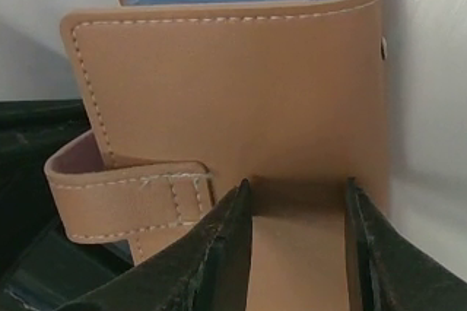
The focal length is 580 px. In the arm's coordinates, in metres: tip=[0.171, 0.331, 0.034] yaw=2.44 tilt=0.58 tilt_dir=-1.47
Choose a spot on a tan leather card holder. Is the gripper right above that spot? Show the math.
Tan leather card holder: at (207, 95)
Going straight down, the gripper lands at: (298, 198)
Error right in the picture ≈ -0.019 m
Error up in the picture ≈ 0.029 m
Picture right, in the arm's axes = (cos(yaw), sin(yaw)) = (cos(2.44), sin(2.44)) = (-0.764, 0.645)
Picture up, in the arm's axes = (-sin(yaw), cos(yaw)) = (-0.645, -0.764)
Move = error right × picture right + error up × picture up = -0.019 × (-0.764, 0.645) + 0.029 × (-0.645, -0.764) = (-0.004, -0.034) m
Target = tip + move = (0.171, 0.331) + (-0.004, -0.034) = (0.167, 0.297) m
Length of the move = √((-0.004)² + (-0.034)²) = 0.034 m
Lined up (within 0.02 m)? 0.034 ≥ 0.02, so no
